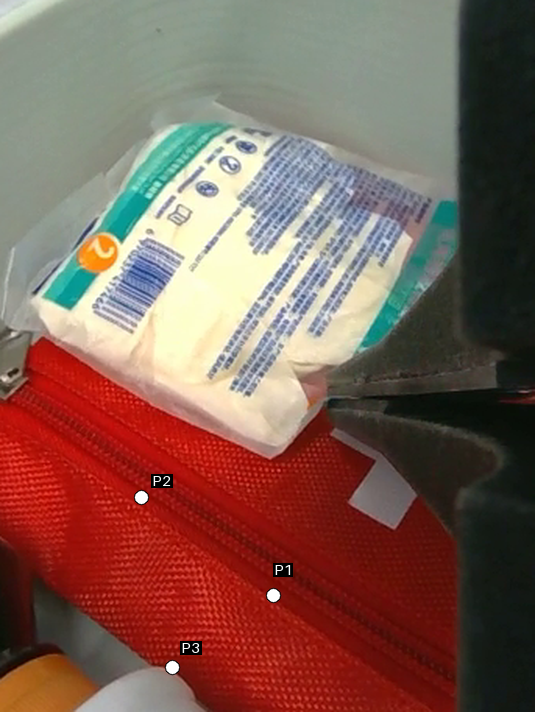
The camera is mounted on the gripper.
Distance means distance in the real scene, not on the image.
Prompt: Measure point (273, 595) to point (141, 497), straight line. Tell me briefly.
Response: Straight line: 3.3 cm.

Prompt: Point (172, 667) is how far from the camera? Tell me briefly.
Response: Close to 12.0 cm.

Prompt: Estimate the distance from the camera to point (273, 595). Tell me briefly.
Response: Roughly 12.0 cm from the viewpoint.

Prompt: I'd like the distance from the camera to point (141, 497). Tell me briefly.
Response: 13.4 cm or so.

